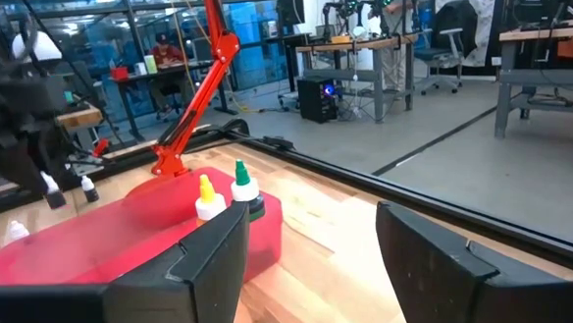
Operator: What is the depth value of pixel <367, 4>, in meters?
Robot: It's about 3.05 meters away.
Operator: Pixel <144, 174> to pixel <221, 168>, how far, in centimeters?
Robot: Roughly 17 centimeters.
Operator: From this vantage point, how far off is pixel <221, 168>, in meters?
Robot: It's about 0.63 meters away.
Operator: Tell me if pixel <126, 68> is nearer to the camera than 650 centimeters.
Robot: Yes
